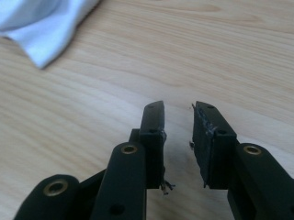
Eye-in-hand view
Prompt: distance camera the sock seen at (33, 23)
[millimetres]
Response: Somewhere near 163 millimetres.

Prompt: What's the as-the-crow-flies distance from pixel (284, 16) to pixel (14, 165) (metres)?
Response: approx 0.238 metres

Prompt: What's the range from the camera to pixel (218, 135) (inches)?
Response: The camera is 2.8 inches from pixel (218, 135).

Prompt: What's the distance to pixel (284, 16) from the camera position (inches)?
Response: Close to 6.7 inches.

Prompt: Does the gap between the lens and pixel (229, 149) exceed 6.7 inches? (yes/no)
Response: no

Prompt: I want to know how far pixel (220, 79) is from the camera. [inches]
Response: I'd estimate 5.6 inches.

